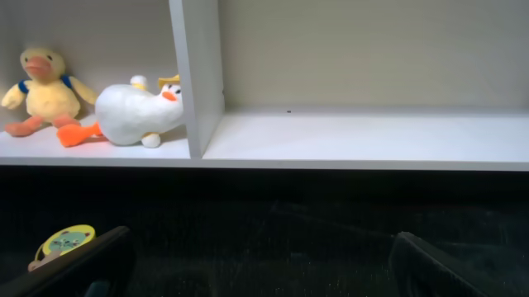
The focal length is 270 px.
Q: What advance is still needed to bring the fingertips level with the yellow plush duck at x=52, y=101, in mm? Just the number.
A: 299
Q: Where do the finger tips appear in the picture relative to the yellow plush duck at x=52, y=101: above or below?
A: Below
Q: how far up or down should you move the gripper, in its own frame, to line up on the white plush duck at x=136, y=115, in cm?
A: down by 4.3
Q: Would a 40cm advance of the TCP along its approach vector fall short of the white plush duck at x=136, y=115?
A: No
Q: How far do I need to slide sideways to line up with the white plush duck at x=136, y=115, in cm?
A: left by 15.8
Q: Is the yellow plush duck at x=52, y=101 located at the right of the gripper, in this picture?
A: No
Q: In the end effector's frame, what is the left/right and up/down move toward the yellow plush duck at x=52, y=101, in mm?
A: left by 313 / down by 48
